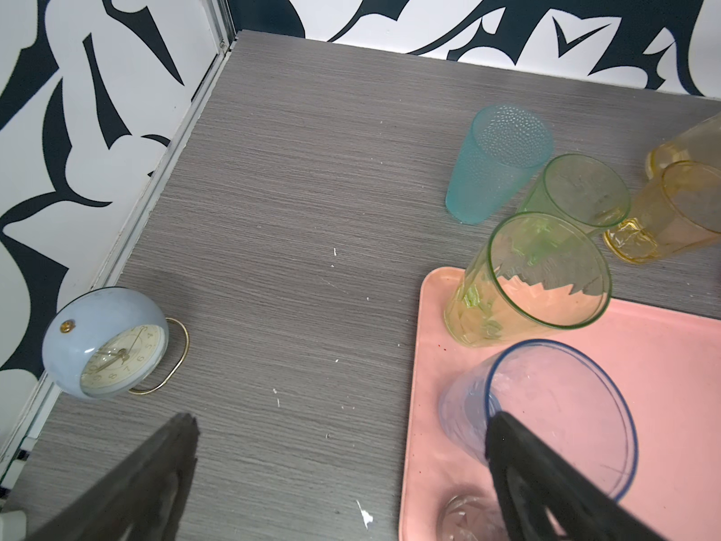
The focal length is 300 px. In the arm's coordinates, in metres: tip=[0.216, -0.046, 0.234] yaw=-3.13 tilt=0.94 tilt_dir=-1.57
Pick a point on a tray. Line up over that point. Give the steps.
Tray: pixel (681, 363)
Going straight down, the gripper lands at: (332, 428)
Offset right in the image ≈ 0.371 m
Offset up in the image ≈ 0.056 m
Image right, in the arm's axes = (cos(yaw), sin(yaw)) = (cos(-3.13), sin(-3.13)) = (-1.000, -0.012)
Image up, in the arm's axes = (-sin(yaw), cos(yaw)) = (0.012, -1.000)
Move = offset right × image right + offset up × image up = 0.371 × (-1.000, -0.012) + 0.056 × (0.012, -1.000) = (-0.370, -0.060) m
Target = tip + move = (0.216, -0.046) + (-0.370, -0.060) = (-0.154, -0.106) m
Distance to move = √((-0.370)² + (-0.060)²) = 0.375 m
Lined up already (within 0.02 m)? 0.375 ≥ 0.02, so no
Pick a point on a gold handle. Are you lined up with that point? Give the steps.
Gold handle: pixel (137, 391)
Going straight down, the gripper lands at: (332, 428)
Offset right in the image ≈ -0.199 m
Offset up in the image ≈ 0.032 m
Image right, in the arm's axes = (cos(yaw), sin(yaw)) = (cos(-3.13), sin(-3.13)) = (-1.000, -0.012)
Image up, in the arm's axes = (-sin(yaw), cos(yaw)) = (0.012, -1.000)
Move = offset right × image right + offset up × image up = -0.199 × (-1.000, -0.012) + 0.032 × (0.012, -1.000) = (0.199, -0.030) m
Target = tip + move = (0.216, -0.046) + (0.199, -0.030) = (0.415, -0.076) m
Distance to move = √(0.199² + (-0.030)²) = 0.201 m
Lined up (within 0.02 m)? 0.201 ≥ 0.02, so no
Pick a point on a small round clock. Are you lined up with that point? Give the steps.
Small round clock: pixel (107, 333)
Going straight down, the gripper lands at: (332, 428)
Offset right in the image ≈ -0.181 m
Offset up in the image ≈ 0.065 m
Image right, in the arm's axes = (cos(yaw), sin(yaw)) = (cos(-3.13), sin(-3.13)) = (-1.000, -0.012)
Image up, in the arm's axes = (-sin(yaw), cos(yaw)) = (0.012, -1.000)
Move = offset right × image right + offset up × image up = -0.181 × (-1.000, -0.012) + 0.065 × (0.012, -1.000) = (0.182, -0.063) m
Target = tip + move = (0.216, -0.046) + (0.182, -0.063) = (0.398, -0.109) m
Distance to move = √(0.182² + (-0.063)²) = 0.193 m
Lined up (within 0.02 m)? 0.193 ≥ 0.02, so no
